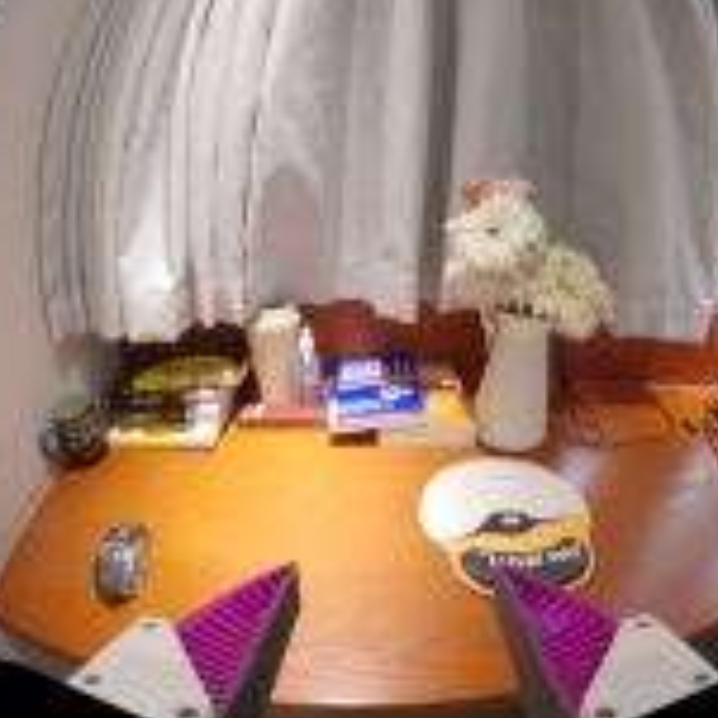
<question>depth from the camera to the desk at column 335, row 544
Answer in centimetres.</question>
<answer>45 cm.</answer>
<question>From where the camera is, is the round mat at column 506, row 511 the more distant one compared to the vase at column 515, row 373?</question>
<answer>No</answer>
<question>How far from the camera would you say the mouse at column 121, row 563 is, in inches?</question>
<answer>15 in, roughly.</answer>
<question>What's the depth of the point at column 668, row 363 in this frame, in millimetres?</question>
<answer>Somewhere near 783 mm.</answer>
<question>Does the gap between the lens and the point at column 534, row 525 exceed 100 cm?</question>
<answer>No</answer>
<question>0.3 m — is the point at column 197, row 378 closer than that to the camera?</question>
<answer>No</answer>
